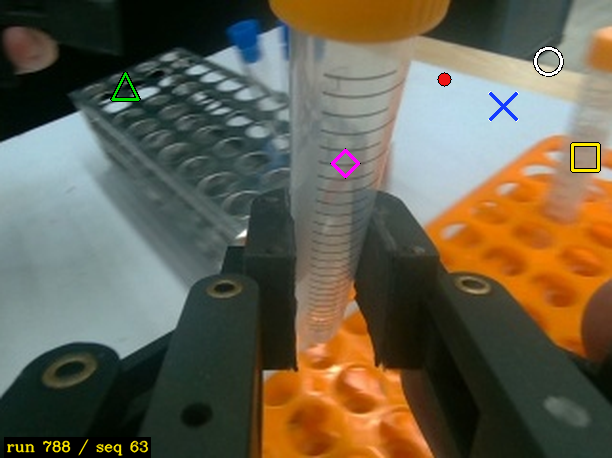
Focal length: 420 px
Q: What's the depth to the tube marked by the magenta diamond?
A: 6.5 centimeters.
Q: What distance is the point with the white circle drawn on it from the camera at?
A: 184.7 centimeters.
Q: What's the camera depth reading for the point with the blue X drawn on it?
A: 37.2 centimeters.
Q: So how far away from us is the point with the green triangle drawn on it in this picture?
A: 31.9 centimeters.
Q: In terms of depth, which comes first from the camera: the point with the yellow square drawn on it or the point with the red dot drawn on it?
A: The point with the yellow square drawn on it.
